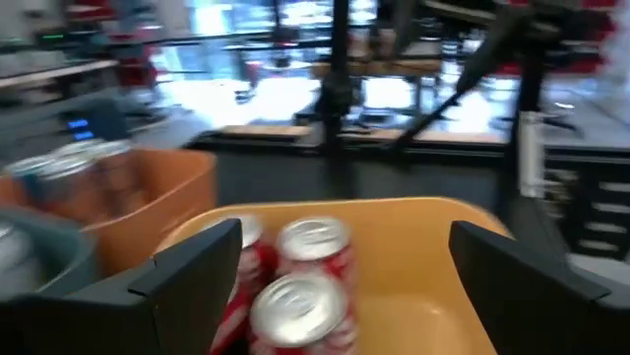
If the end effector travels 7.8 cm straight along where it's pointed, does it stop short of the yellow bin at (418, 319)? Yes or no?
yes
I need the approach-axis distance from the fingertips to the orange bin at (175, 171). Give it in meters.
~0.350 m
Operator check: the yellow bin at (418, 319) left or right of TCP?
right
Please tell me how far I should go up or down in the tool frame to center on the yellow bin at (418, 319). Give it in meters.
0.184 m down
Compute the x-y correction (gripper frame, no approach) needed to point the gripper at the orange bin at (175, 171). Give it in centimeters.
22.2 cm to the left; 9.2 cm down
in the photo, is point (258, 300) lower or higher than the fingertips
lower
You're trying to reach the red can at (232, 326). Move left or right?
left
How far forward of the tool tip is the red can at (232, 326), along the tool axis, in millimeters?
~102 mm
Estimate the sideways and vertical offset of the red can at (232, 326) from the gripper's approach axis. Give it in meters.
0.079 m to the left; 0.142 m down
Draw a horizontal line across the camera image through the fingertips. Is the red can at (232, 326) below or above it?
below
